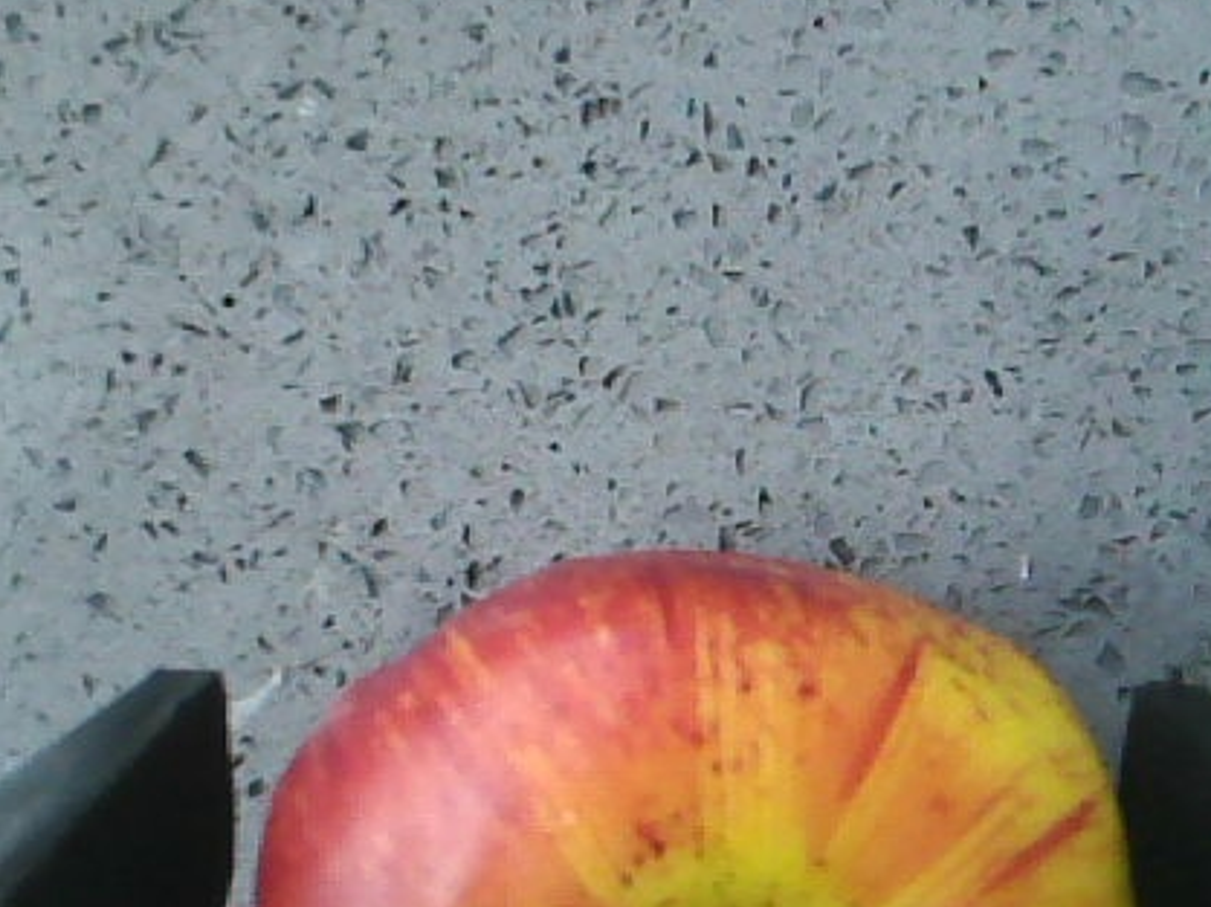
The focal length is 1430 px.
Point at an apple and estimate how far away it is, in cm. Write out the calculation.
Pixel: (711, 859)
Edges: (262, 857), (1125, 857)
Size in the image = 1125 − 262 = 863 px
True size ≈ 5.7 cm
Depth = focal length × true size / size in the image = 1430 × 5.7 / 863 = 9.4 cm
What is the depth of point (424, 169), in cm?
15.4
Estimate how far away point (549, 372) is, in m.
0.153
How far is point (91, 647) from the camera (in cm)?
14.6
